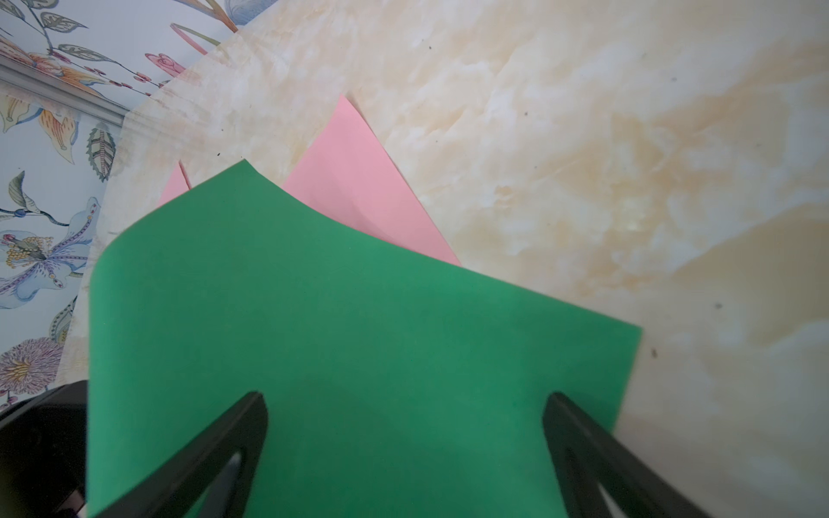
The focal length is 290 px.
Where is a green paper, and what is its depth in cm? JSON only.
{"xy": [450, 351], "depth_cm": 11.2}
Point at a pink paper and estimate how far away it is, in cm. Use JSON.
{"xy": [346, 180], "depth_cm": 17.3}
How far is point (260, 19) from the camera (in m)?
0.29
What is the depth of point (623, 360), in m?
0.09
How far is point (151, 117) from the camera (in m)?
0.45
